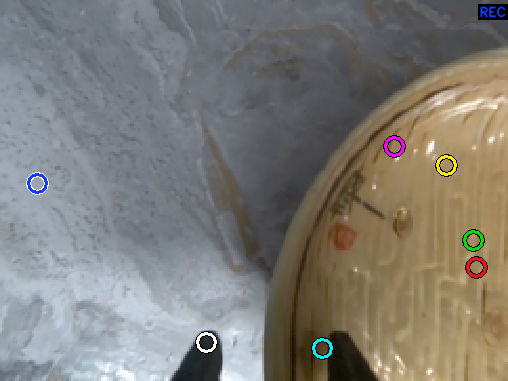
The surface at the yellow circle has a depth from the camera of 9.9cm.
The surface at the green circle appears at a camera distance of 10.5cm.
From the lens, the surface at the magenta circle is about 9.4cm away.
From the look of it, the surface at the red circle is 10.6cm from the camera.
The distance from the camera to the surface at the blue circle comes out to 12.8cm.
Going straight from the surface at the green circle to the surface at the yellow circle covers 2.5cm.
